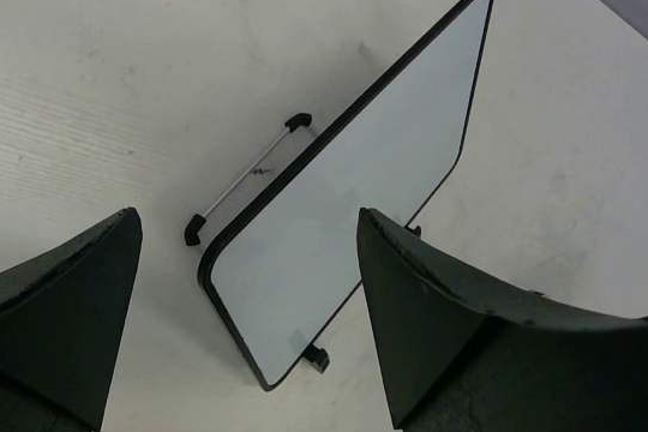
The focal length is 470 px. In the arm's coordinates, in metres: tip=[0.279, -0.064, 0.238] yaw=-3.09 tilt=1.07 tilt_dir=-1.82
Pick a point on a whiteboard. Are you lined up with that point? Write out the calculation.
Whiteboard: pixel (280, 274)
Spot straight below the gripper: (114, 216)
Offset right in the picture ≈ 0.078 m
Offset up in the picture ≈ -0.033 m
Picture right, in the arm's axes = (cos(yaw), sin(yaw)) = (cos(-3.09), sin(-3.09)) = (-0.999, -0.052)
Picture up, in the arm's axes = (-sin(yaw), cos(yaw)) = (0.052, -0.999)
Move = offset right × picture right + offset up × picture up = 0.078 × (-0.999, -0.052) + (-0.033) × (0.052, -0.999) = (-0.080, 0.029) m
Target = tip + move = (0.279, -0.064) + (-0.080, 0.029) = (0.199, -0.035) m
Length of the move = √((-0.080)² + 0.029²) = 0.085 m
Lined up (within 0.02 m)? 0.085 ≥ 0.02, so no
